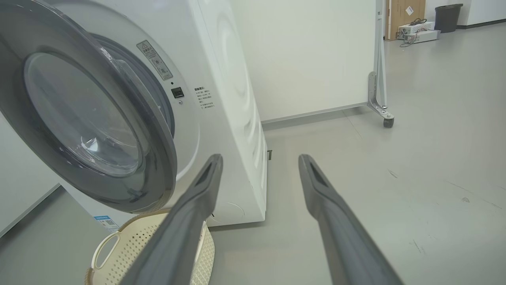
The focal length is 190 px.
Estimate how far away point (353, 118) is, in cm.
101.5
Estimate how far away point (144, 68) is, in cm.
37.7
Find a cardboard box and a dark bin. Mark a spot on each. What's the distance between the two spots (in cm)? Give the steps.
Cardboard box: pixel (401, 16), depth: about 246.2 cm
Dark bin: pixel (447, 12), depth: about 216.1 cm
Difference across the image: about 39.2 cm
Depth difference = 246.2 - 216.1 = 30.1 cm
Straight-line distance = sqrt(difference across the image^2 + depth difference^2) = sqrt(39.2^2 + 30.1^2) = 49.4 cm
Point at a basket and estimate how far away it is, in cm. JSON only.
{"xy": [104, 274], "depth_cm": 46.3}
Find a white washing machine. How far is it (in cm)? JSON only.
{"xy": [127, 98], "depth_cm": 25.9}
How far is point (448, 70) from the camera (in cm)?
122.8
